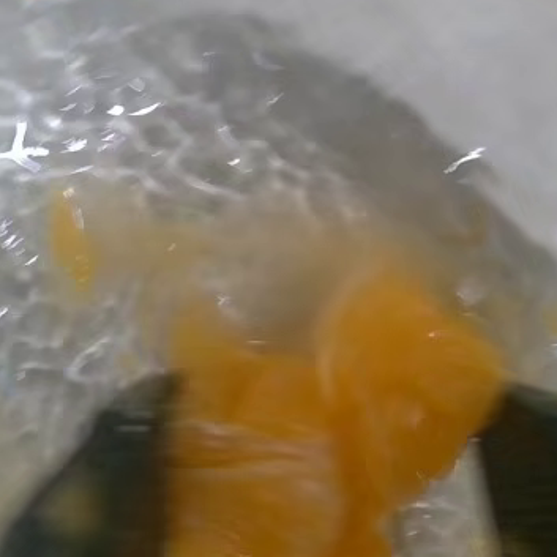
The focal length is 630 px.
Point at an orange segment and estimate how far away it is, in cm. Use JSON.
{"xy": [411, 377], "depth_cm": 8.9}
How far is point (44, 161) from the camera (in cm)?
10.3
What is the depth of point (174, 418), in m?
0.098
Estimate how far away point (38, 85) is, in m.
0.101
